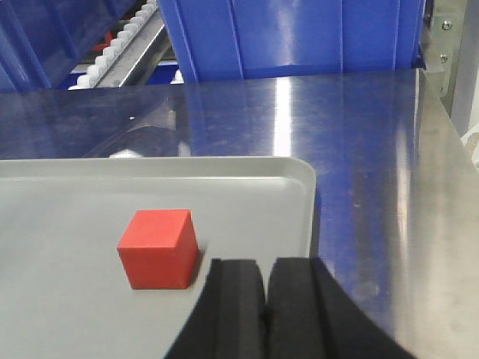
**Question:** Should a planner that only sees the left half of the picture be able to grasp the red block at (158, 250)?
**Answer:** yes

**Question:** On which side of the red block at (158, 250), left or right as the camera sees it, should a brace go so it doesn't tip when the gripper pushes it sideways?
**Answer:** left

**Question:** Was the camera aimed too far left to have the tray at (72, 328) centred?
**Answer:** no

